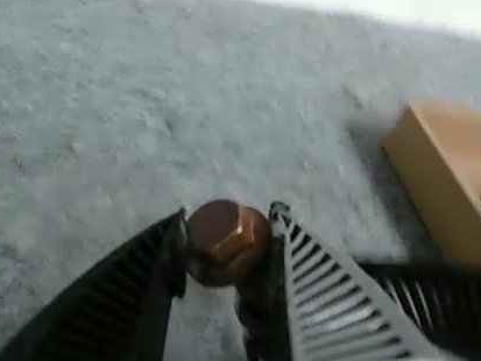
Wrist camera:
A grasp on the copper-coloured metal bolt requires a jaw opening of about 1.9 cm.
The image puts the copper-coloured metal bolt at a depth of 12.1 cm.
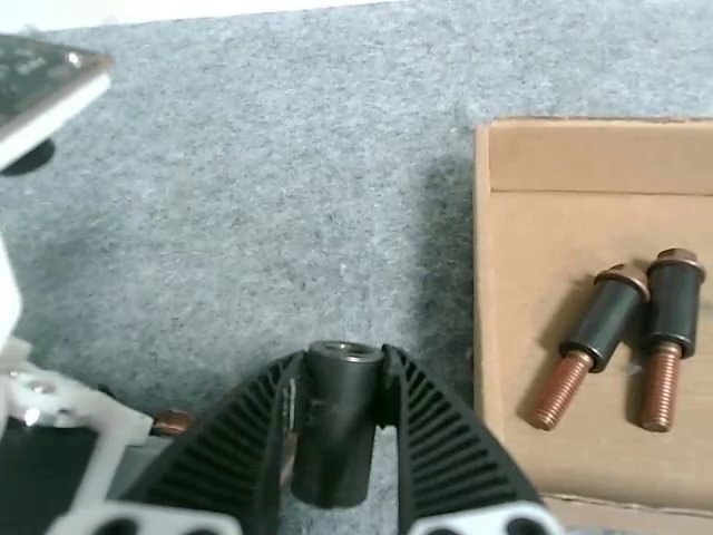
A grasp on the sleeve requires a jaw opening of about 1.7 cm.
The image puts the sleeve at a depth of 11.8 cm.
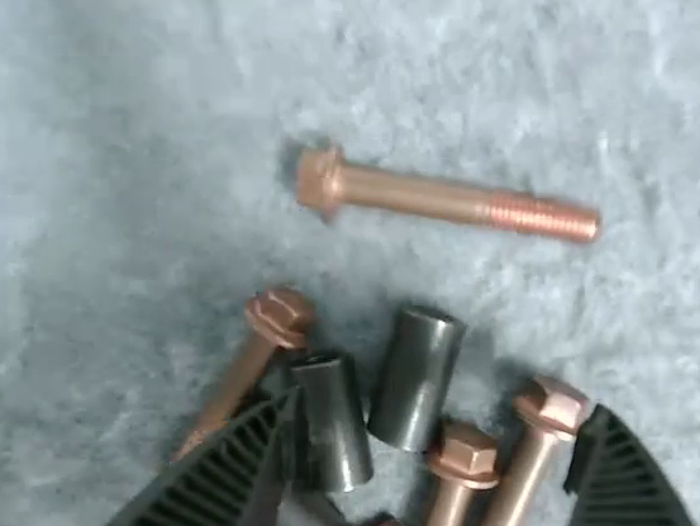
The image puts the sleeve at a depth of 13.9 cm.
